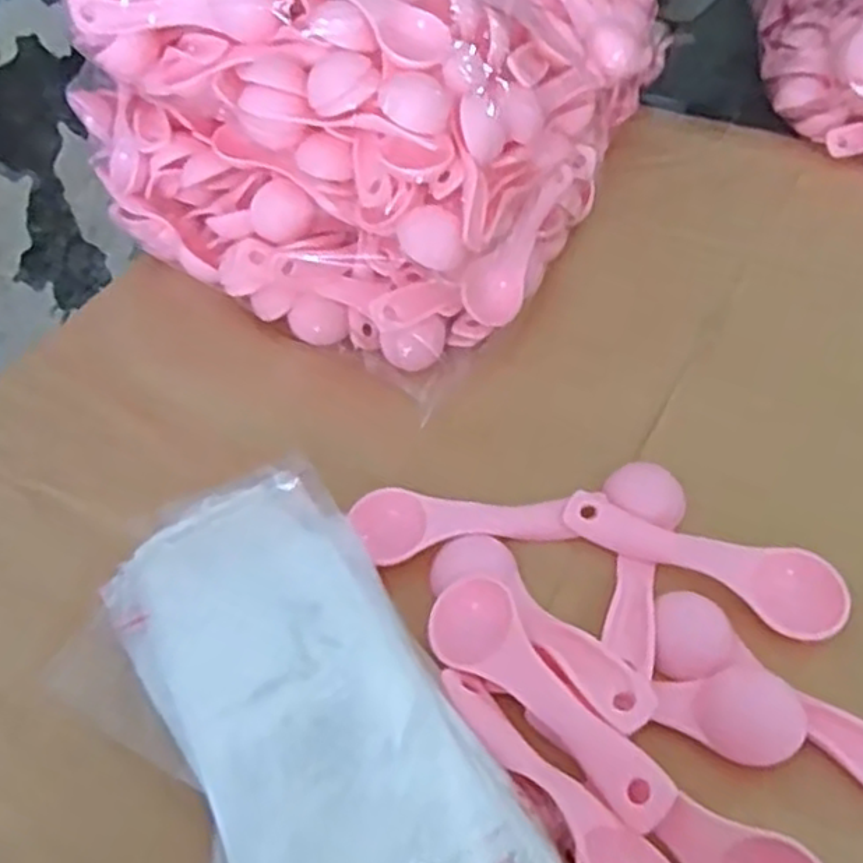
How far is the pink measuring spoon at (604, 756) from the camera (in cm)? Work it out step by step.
Opposite edges: (440, 594), (664, 817)
True size across the line of sight ~ 11.3 cm
Size in the image = sqrt((664 - 440)**2 + (817 - 594)**2) = 316 px
Focal length ~ 870 px
Depth = focal length * true size / size in the image = 870 * 11.3 / 316 = 31.1 cm
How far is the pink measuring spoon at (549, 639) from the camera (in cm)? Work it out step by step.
Opposite edges: (440, 549), (654, 707)
True size across the line of sight ~ 10.2 cm
Size in the image = sqrt((654 - 440)**2 + (707 - 549)**2) = 266 px
Depth = focal length * true size / size in the image = 870 * 10.2 / 266 = 33.4 cm
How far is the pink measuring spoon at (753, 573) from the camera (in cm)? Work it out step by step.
Opposite edges: (574, 492), (846, 624)
True size across the line of sight ~ 12.4 cm
Size in the image = sqrt((846 - 574)**2 + (624 - 492)**2) = 302 px
Depth = focal length * true size / size in the image = 870 * 12.4 / 302 = 35.7 cm
